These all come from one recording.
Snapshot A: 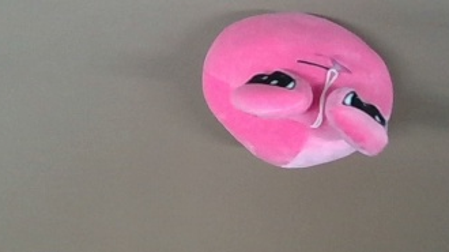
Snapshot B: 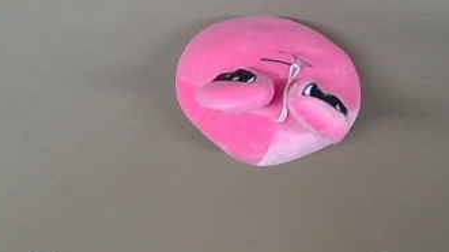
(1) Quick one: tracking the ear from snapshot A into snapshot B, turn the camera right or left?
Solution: left
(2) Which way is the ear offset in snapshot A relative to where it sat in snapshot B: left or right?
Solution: right
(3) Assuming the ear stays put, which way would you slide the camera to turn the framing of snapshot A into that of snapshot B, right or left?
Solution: right
